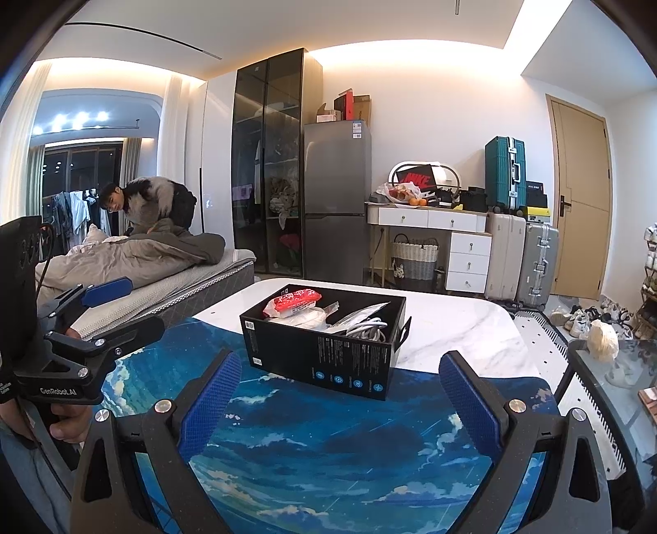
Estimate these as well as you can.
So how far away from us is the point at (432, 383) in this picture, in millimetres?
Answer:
Around 297 mm
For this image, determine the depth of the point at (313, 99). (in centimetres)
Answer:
Around 203.9 cm
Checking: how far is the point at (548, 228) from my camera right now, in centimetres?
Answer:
Around 160.6 cm
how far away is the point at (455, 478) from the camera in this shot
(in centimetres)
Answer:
Around 16.2 cm
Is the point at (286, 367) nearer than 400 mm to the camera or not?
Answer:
Yes
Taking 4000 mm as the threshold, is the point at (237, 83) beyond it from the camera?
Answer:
No
